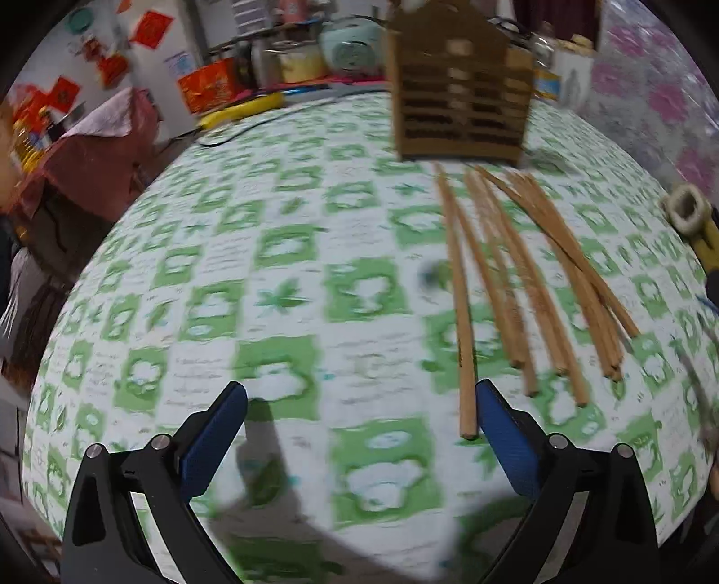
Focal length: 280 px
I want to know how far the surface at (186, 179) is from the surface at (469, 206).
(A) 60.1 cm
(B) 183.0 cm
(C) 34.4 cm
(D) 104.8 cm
C
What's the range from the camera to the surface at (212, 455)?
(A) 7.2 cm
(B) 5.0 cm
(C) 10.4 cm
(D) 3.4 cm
A
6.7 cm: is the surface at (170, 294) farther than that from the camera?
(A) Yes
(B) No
A
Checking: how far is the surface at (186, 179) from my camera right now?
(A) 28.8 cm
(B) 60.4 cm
A
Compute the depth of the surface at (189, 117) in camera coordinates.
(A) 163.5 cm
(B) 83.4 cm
A
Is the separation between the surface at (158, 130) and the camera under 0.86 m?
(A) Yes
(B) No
B
